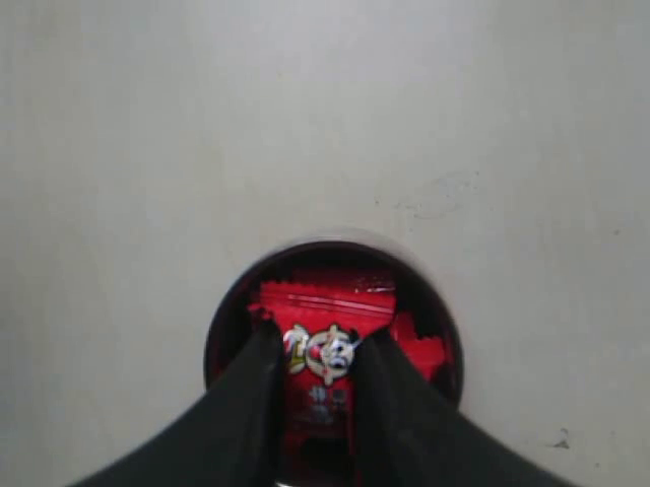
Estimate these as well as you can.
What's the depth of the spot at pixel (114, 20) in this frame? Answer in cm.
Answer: Depth: 22.2 cm.
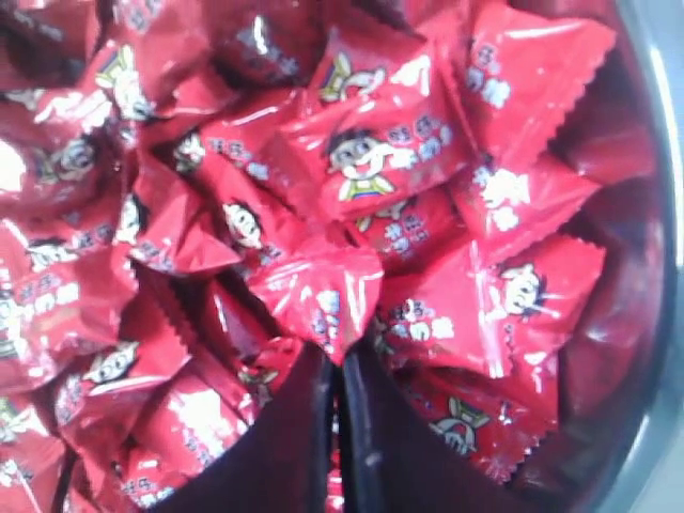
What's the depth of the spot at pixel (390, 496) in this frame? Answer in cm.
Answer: Depth: 6.1 cm.
